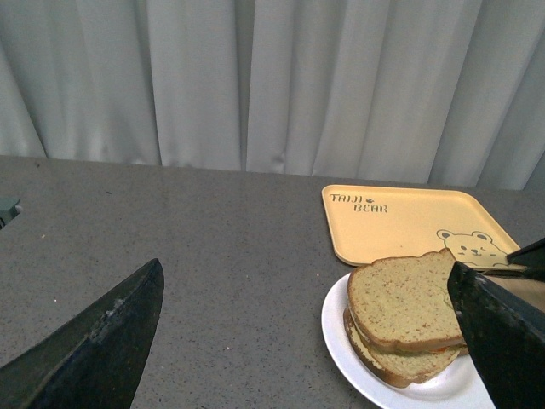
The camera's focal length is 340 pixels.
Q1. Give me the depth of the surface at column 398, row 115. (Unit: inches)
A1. roughly 26.0 inches

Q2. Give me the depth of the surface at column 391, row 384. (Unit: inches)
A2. roughly 13.7 inches

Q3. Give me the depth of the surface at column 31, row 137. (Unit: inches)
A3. roughly 28.4 inches

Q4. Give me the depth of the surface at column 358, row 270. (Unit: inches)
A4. roughly 16.2 inches

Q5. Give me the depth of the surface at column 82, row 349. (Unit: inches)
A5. roughly 2.5 inches

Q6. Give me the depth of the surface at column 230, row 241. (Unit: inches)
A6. roughly 21.4 inches

